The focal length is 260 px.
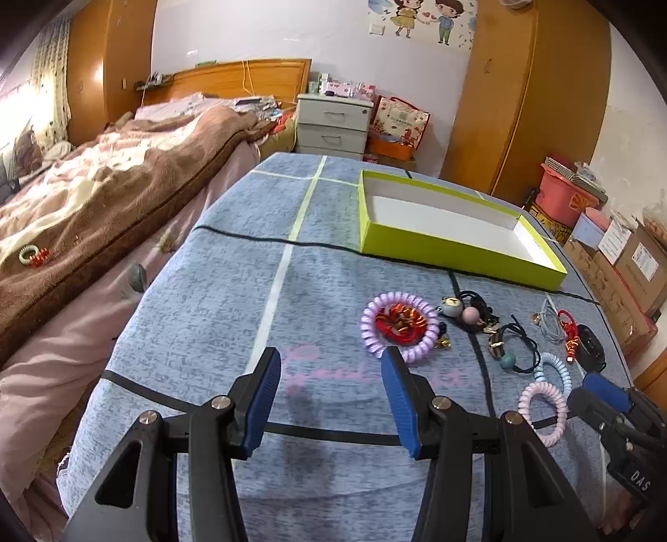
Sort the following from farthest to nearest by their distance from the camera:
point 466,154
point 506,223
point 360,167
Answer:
point 466,154, point 360,167, point 506,223

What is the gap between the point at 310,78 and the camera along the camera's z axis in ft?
4.309

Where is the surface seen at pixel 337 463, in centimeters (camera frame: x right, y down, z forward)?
(0.4, 9.0, 10.9)

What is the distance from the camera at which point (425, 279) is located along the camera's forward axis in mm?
221

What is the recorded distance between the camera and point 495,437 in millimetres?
60

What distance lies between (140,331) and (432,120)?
1958 millimetres

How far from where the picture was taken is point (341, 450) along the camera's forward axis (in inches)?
4.50

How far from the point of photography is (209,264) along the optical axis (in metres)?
0.194

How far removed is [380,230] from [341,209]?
0.315 ft

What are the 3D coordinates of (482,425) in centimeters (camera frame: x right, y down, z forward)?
(5.2, 4.7, 6.7)

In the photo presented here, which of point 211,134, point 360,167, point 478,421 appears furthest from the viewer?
point 211,134

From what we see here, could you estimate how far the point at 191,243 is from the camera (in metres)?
0.208

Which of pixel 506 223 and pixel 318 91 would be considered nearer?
pixel 506 223

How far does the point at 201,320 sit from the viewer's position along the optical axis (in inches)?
6.24

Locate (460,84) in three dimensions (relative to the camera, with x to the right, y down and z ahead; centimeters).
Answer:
(90.6, -140.3, 118.1)

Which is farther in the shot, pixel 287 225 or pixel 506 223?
pixel 506 223

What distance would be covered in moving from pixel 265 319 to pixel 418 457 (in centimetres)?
13.2

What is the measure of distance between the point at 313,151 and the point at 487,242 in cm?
126.0

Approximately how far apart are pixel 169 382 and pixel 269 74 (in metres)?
1.875

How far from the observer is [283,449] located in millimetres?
111

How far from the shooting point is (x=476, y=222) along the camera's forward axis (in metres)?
0.330

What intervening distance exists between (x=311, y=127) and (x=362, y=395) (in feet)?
4.595

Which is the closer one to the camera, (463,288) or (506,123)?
(463,288)
